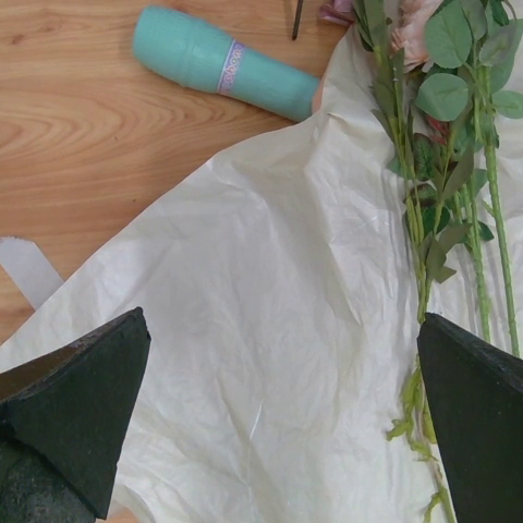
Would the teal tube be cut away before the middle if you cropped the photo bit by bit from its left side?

yes

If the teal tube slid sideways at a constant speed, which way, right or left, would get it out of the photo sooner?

left

